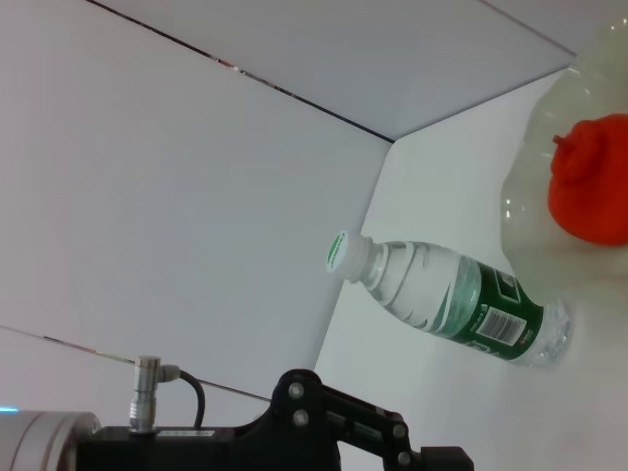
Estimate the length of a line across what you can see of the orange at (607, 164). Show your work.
True size ≈ 8.5 cm
Edges: (583, 239), (624, 114)
Size in pixels = √((624 - 583)² + (239 - 114)²) = 132 px
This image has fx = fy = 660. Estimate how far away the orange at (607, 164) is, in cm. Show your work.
Depth = focal length · true size / size in pixels = 660 · 8.5 / 132 = 42.5 cm
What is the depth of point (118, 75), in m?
0.831
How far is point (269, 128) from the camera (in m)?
0.900
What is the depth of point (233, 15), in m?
0.731
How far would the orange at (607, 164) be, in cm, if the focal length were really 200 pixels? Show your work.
Depth = focal length · true size / size in pixels = 200 · 8.5 / 132 = 12.9 cm
